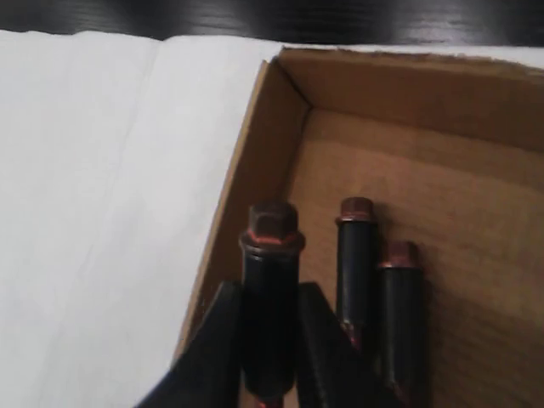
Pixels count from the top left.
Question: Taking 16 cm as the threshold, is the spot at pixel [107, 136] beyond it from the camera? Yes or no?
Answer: yes

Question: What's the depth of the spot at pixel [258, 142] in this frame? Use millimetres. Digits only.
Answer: 201

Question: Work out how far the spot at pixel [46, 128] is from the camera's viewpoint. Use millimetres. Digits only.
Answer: 349

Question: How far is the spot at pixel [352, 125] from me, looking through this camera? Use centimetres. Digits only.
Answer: 21.4

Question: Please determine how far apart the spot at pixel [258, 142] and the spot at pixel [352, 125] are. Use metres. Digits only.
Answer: 0.050

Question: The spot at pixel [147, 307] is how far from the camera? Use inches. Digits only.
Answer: 9.6

